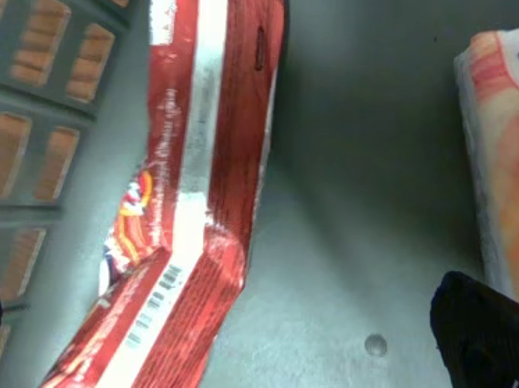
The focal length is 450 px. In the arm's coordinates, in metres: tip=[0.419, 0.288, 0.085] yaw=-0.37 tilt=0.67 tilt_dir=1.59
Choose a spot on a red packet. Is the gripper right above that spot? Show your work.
Red packet: pixel (182, 228)
Spot straight below the gripper: (258, 267)
Offset right in the image: about -0.017 m
Offset up in the image: about 0.014 m
Image right, in the arm's axes = (cos(yaw), sin(yaw)) = (cos(-0.37), sin(-0.37)) = (0.932, -0.362)
Image up, in the arm's axes = (-sin(yaw), cos(yaw)) = (0.362, 0.932)
Move = offset right * image right + offset up * image up = -0.017 * (0.932, -0.362) + 0.014 * (0.362, 0.932) = (-0.011, 0.019) m
New position = tip + move = (0.419, 0.288) + (-0.011, 0.019) = (0.408, 0.307) m
Distance to move = sqrt((-0.011)^2 + 0.019^2) = 0.022 m
Lined up (within 0.02 m)? 0.022 >= 0.02, so no
